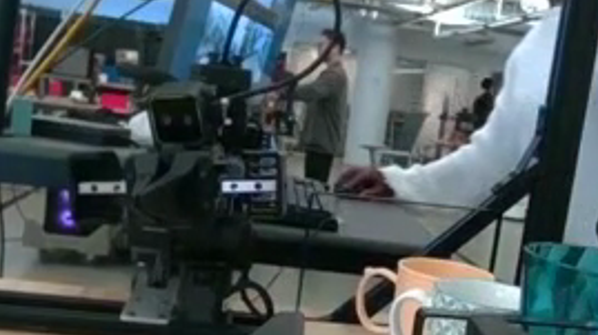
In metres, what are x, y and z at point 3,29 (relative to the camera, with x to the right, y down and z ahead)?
(-0.421, -0.195, 1.053)

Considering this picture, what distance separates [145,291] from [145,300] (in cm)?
2.3

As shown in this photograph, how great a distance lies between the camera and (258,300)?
726 millimetres

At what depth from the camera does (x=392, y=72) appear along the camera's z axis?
446.1 centimetres

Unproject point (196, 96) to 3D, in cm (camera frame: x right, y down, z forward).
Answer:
(-7.8, -5.4, 56.1)

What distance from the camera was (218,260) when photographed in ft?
2.366

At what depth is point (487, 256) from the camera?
0.833 meters

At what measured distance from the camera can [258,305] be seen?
72.3cm

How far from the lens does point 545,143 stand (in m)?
0.760

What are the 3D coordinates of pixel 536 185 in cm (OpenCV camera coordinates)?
(25.7, 2.0, 76.9)

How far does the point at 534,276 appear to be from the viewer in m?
0.382

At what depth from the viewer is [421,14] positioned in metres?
4.491

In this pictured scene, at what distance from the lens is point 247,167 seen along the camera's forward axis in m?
0.706
